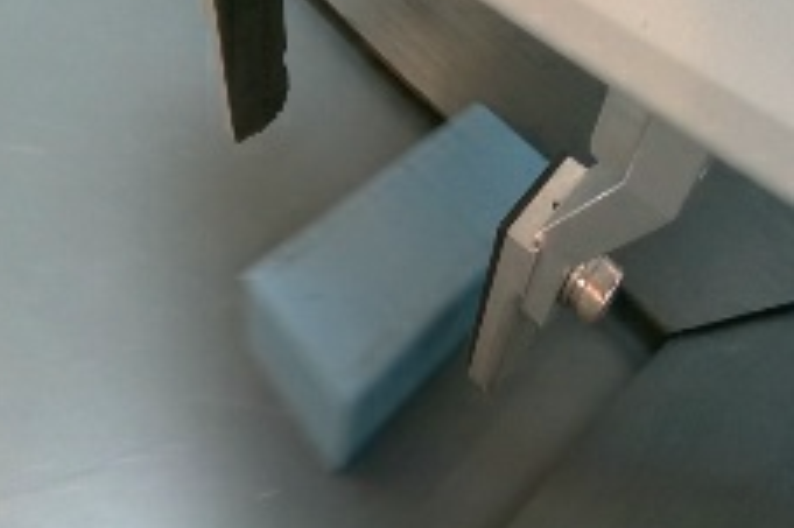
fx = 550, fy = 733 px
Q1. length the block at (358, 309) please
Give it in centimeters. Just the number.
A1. 10.1

